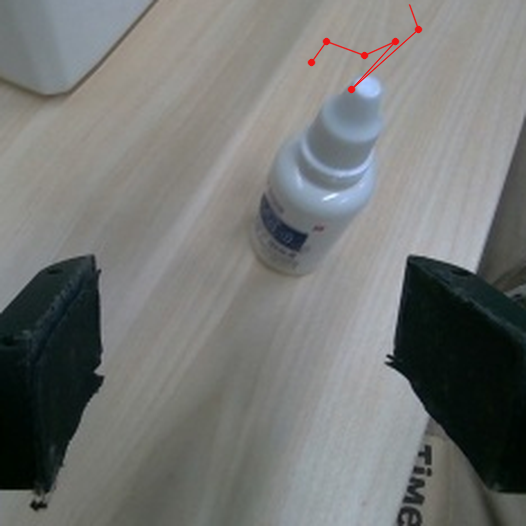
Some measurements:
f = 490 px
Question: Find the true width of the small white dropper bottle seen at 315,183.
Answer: 2.9cm

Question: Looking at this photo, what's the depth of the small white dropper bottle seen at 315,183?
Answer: 13.7cm

